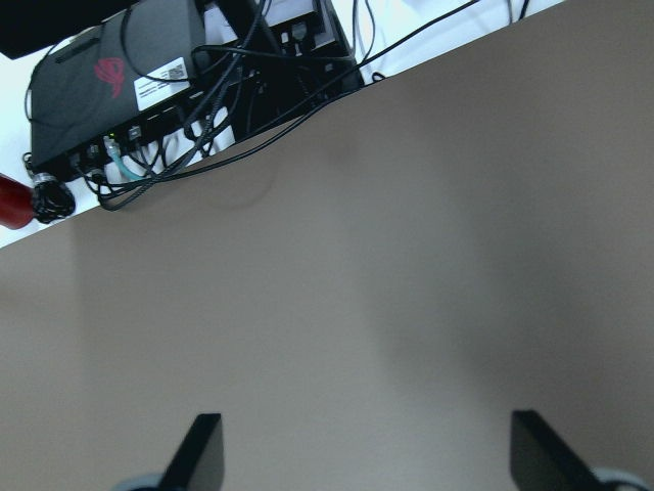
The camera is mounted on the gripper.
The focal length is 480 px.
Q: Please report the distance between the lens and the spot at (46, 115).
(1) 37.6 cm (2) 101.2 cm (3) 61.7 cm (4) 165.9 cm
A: (3)
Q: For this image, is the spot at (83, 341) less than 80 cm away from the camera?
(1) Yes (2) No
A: (1)
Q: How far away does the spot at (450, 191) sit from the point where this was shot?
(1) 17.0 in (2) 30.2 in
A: (1)
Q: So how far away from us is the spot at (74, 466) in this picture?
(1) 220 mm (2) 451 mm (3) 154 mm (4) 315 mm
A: (2)
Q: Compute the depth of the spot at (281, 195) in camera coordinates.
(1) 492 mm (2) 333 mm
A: (1)
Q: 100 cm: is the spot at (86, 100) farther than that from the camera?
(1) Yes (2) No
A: (2)
